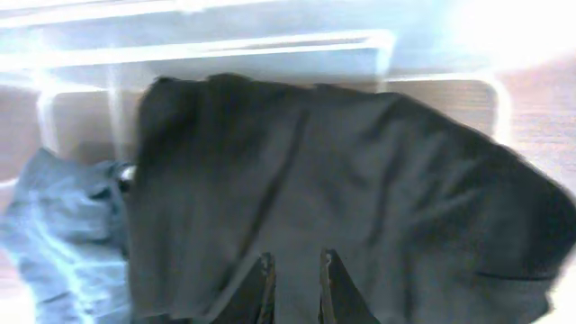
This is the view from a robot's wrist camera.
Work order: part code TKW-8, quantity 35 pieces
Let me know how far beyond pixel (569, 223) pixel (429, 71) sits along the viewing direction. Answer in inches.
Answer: 2.1 inches
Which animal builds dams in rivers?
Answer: The beaver
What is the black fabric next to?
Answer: The black fabric is next to a bluish-grey piece of fabric.
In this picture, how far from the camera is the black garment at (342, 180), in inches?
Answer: 6.0 inches
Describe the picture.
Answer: A blurry close-up shows dark, crumpled fabric and a bluish-grey piece of fabric by a clear plastic container, with dark gripper tips at the bottom edge.
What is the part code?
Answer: The part code is TKW-8.
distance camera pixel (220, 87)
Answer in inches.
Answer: 6.3 inches
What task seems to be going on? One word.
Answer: Sorting
